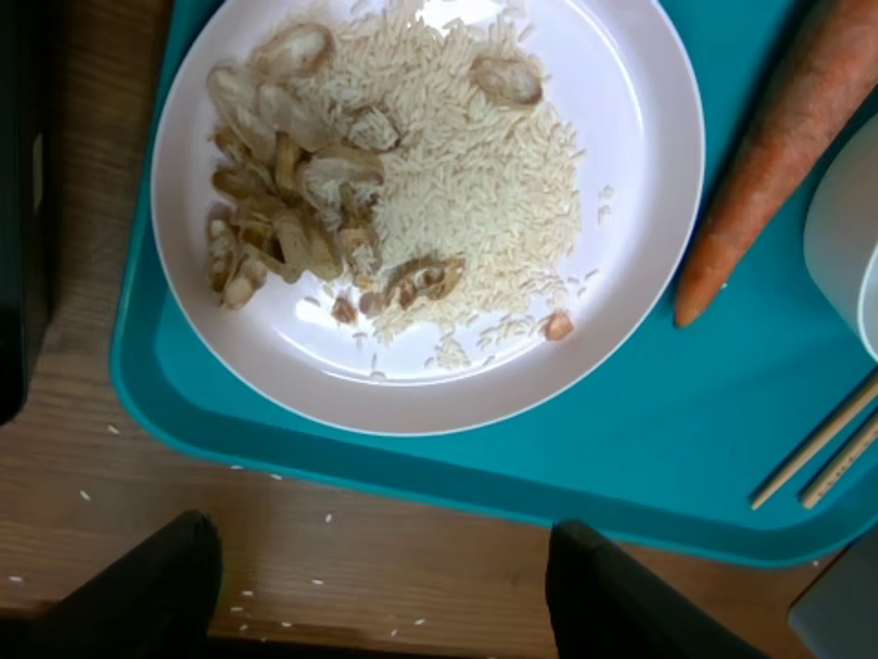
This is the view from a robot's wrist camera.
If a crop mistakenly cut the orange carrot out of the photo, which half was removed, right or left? right
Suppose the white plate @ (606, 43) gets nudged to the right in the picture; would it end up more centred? no
